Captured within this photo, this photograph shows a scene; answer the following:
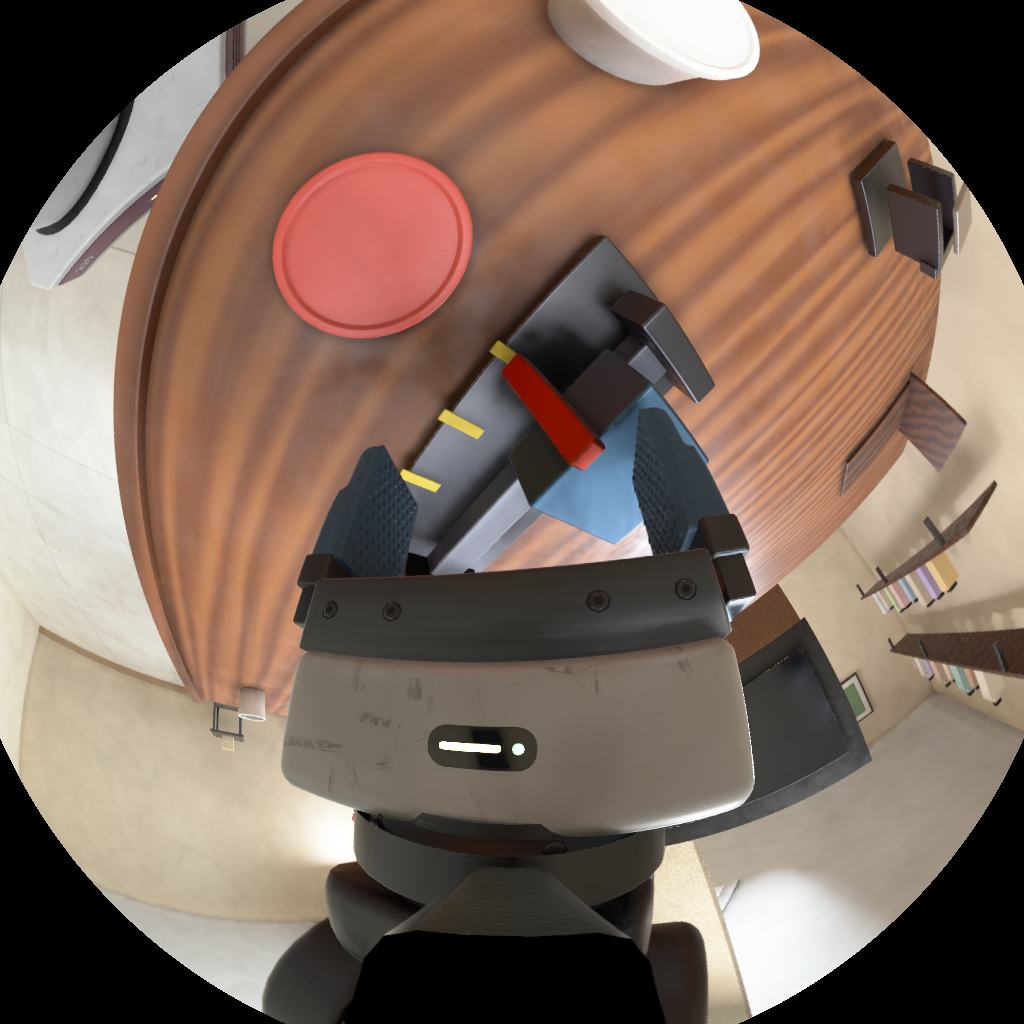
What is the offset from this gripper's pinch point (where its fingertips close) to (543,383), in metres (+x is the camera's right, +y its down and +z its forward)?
(0.013, -0.035, 0.005)

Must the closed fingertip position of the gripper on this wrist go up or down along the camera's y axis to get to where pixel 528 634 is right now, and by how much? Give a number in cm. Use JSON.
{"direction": "down", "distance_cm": 4.2}

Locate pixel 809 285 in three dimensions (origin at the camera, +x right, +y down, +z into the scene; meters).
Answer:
(0.277, -0.211, 0.174)

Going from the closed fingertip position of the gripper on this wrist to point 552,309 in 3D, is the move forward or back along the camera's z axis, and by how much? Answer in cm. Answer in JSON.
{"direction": "forward", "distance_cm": 3.0}

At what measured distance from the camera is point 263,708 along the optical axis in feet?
1.497

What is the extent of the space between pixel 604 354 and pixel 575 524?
0.276 ft

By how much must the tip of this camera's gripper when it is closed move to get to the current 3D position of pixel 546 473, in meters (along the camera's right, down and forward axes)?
(0.014, 0.003, 0.017)

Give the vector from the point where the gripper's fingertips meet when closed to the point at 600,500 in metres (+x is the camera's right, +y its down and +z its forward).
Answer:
(0.042, 0.014, 0.028)

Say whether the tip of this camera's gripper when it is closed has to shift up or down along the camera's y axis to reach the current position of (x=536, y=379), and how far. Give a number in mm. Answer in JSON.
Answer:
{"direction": "up", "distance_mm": 38}

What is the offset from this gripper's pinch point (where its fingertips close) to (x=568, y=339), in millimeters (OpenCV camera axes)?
(32, -80, 45)

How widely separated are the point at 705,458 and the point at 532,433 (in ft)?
0.306

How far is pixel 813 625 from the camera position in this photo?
110.11 inches

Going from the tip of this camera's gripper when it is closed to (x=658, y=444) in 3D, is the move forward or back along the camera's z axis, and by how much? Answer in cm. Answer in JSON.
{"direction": "back", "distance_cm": 3.5}

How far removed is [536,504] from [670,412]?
0.072 meters

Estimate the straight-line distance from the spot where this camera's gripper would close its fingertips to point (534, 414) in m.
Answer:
0.023

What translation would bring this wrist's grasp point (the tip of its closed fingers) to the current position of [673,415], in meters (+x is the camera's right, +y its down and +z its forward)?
(0.069, -0.022, 0.000)

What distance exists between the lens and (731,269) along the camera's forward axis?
164mm

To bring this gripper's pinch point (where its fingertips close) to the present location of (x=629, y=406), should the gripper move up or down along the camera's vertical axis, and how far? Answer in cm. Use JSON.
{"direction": "up", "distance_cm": 2.2}

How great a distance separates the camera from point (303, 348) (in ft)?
0.486

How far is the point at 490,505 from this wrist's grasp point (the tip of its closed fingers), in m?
0.087
